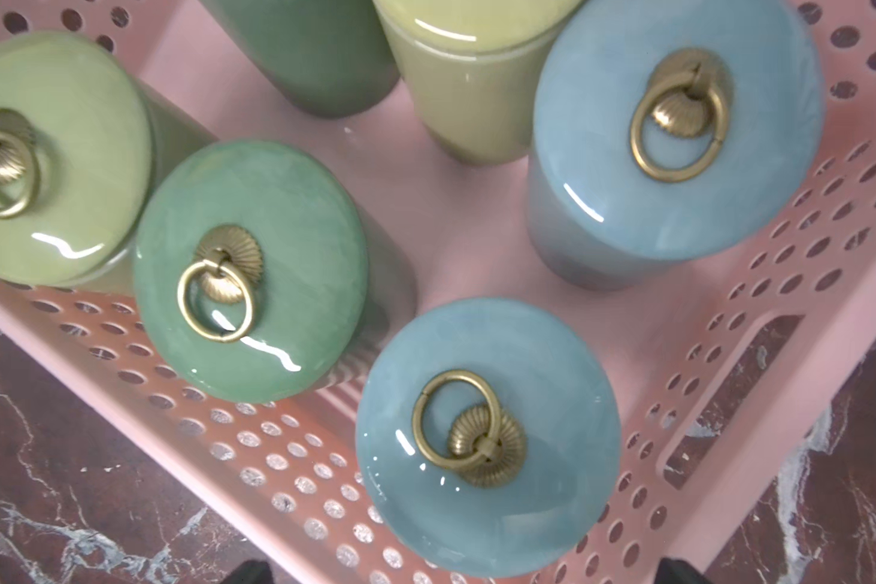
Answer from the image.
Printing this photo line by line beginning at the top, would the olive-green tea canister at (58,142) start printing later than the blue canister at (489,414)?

no

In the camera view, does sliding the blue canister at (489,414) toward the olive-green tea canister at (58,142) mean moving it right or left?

left

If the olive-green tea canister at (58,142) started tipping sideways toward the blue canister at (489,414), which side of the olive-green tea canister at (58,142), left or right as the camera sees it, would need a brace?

right

